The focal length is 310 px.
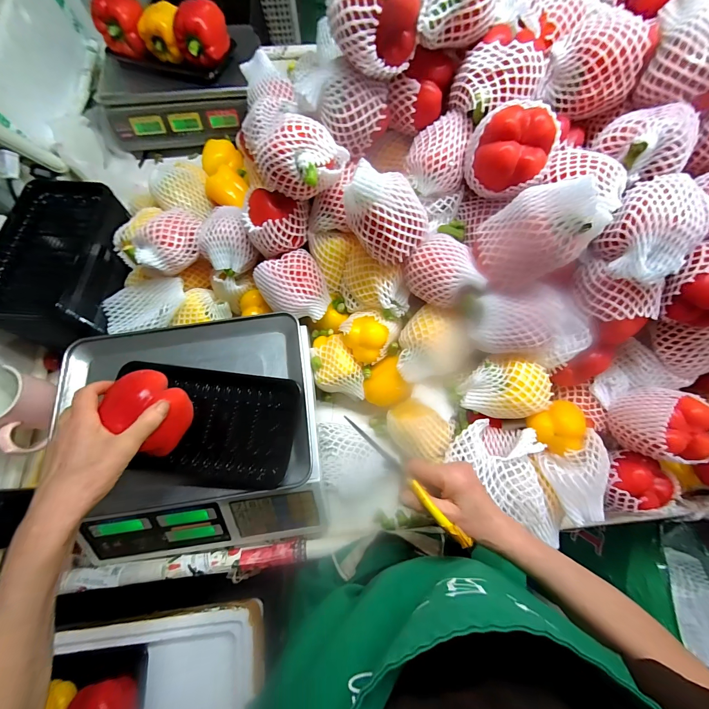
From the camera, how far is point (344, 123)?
0.39 meters

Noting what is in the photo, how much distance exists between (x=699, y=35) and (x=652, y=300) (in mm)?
278

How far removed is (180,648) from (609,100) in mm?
977

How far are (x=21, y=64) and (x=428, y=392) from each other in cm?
95.2

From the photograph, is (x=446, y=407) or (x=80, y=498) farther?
(x=446, y=407)

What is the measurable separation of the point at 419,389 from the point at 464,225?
0.24m

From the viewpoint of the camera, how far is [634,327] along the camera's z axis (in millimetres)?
387

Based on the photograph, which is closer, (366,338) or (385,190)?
(385,190)

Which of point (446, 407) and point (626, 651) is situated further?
point (446, 407)

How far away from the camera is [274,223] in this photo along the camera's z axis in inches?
17.37

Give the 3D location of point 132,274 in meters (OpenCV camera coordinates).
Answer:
(-0.390, -0.142, 0.552)

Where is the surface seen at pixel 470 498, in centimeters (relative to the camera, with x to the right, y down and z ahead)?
(11.7, 14.4, 31.5)

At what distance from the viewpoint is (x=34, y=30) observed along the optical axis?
61.8 centimetres

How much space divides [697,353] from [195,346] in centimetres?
68.5

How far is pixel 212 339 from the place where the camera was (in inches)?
18.17

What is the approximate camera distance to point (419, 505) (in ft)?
1.01

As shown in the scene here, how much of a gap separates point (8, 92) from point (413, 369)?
0.85 m

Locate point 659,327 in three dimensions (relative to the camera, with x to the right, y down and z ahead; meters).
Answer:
(0.421, -0.037, 0.433)

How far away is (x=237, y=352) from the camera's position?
17.92 inches

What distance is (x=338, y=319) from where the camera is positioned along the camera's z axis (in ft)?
1.67

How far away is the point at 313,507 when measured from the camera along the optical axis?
1.419 feet
